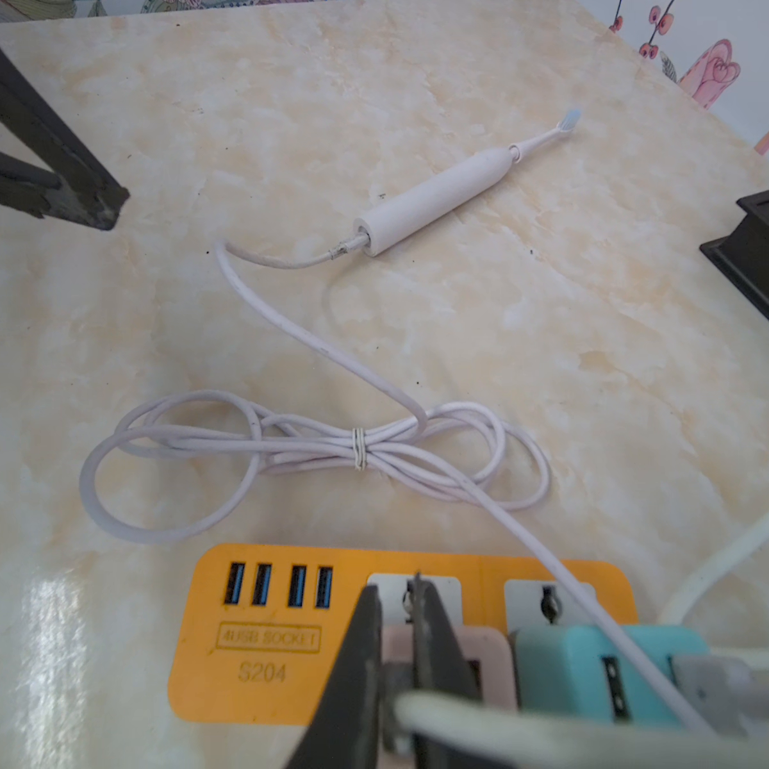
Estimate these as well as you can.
Aligning with the white electric toothbrush seen at 432,192. Lateral correction? Vertical correction? (in cm) -> 2.2 centimeters to the right; 5.9 centimeters up
how far ahead along the gripper direction is the white electric toothbrush seen at 432,192
(in cm) -> ~23.9 centimeters
